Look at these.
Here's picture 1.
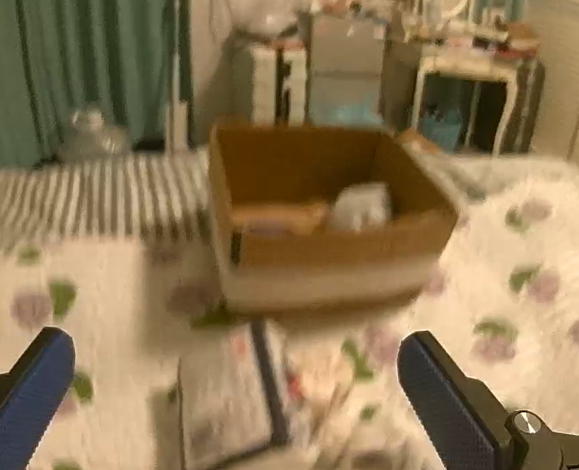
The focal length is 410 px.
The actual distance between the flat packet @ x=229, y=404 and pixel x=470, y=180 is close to 529 mm.
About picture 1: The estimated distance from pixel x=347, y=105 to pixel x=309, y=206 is 1560 mm.
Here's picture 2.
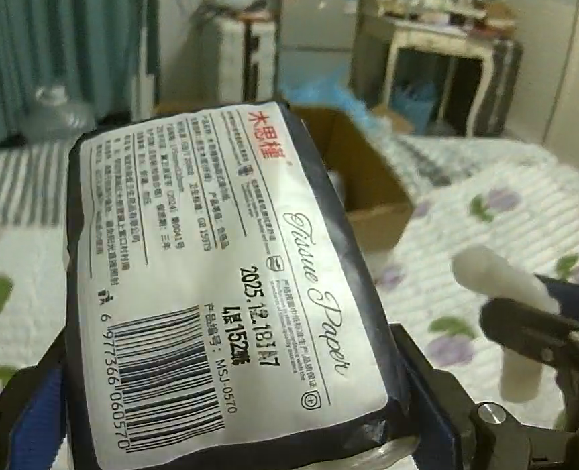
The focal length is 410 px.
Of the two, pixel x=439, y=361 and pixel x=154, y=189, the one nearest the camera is pixel x=154, y=189.
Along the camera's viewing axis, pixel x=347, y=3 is 1720 mm out.
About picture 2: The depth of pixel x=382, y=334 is 86 mm.
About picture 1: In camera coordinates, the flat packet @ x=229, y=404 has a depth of 243 mm.
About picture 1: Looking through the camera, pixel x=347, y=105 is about 1938 mm away.
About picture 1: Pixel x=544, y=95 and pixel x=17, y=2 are 3114 mm apart.
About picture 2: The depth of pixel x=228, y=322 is 78 mm.
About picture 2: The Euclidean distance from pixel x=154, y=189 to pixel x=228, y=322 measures 38 mm.
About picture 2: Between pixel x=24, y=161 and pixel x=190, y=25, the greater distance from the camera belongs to pixel x=190, y=25.
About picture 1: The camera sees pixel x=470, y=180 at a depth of 614 mm.
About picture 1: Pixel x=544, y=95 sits 2227 mm from the camera.
